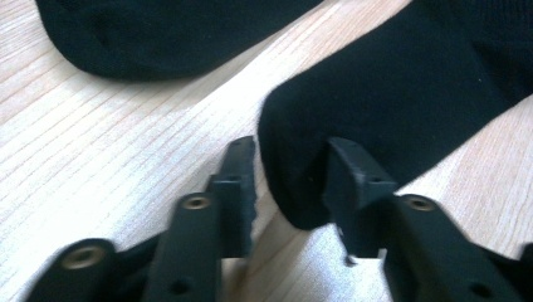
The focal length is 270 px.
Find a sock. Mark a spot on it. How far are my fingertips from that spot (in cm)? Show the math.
Where the fingertips would meet: pixel (289, 169), depth ≈ 11.4 cm
Sock: pixel (407, 91), depth ≈ 13.9 cm
Ahead = object depth − fingertip depth = 13.9 − 11.4 = 2.5 cm
Right of the fingertips ≈ 6.3 cm
Down from the fingertips ≈ -3.8 cm
Distance = √(ahead² + right² + down²) = √(2.5² + 6.3² + (-3.8)²) = 7.8 cm
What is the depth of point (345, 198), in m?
0.081
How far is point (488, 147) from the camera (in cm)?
13.6
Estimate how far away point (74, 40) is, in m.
0.118
